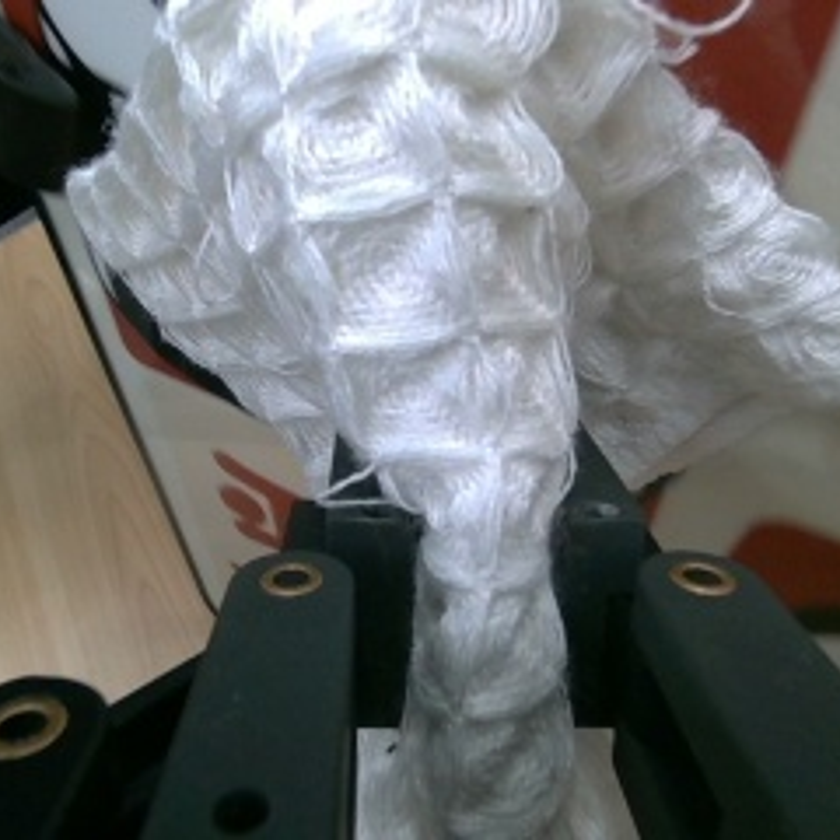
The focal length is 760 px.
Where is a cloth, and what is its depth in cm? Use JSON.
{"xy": [421, 225], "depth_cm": 7.1}
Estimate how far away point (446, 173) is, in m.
0.07
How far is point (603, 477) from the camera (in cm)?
8.4
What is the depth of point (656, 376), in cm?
9.4
